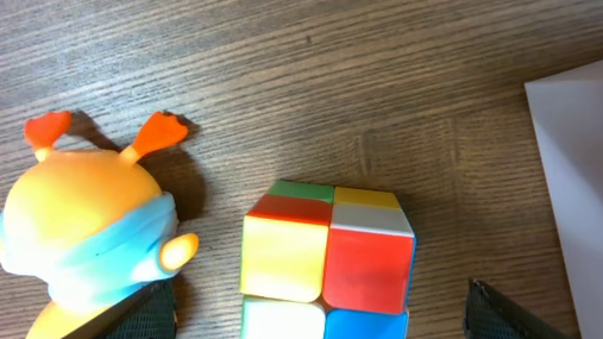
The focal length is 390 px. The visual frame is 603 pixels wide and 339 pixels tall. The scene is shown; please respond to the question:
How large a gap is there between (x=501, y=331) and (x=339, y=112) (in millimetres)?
99

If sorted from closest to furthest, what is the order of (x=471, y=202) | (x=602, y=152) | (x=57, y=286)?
1. (x=602, y=152)
2. (x=57, y=286)
3. (x=471, y=202)

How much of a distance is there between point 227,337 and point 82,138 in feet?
0.35

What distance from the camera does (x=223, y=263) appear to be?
17.0 cm

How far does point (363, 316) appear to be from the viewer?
11.4 centimetres

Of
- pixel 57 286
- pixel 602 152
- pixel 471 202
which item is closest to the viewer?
pixel 602 152

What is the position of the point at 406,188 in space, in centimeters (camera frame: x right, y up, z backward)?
(4.3, -0.8, -15.7)

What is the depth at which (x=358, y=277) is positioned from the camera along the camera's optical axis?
111 mm

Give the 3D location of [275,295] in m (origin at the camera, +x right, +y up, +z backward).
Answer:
(-0.008, -0.037, -0.115)

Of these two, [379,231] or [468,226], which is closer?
[379,231]

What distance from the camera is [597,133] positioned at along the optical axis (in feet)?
0.35

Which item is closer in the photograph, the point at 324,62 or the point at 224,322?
the point at 324,62

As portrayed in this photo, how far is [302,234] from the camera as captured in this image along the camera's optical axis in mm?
111

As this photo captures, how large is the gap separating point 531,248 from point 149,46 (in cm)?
17.7

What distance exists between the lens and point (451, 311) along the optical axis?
0.544ft

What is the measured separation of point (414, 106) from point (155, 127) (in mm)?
101

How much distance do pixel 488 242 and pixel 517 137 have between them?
4.5 centimetres

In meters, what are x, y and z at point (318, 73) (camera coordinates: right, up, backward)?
(0.007, 0.038, -0.152)

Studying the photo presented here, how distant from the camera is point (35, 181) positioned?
123 mm

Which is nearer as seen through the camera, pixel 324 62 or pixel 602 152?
pixel 602 152

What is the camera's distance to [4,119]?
6.55 inches

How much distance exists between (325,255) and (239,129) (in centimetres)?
7.0

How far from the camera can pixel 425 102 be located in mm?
150
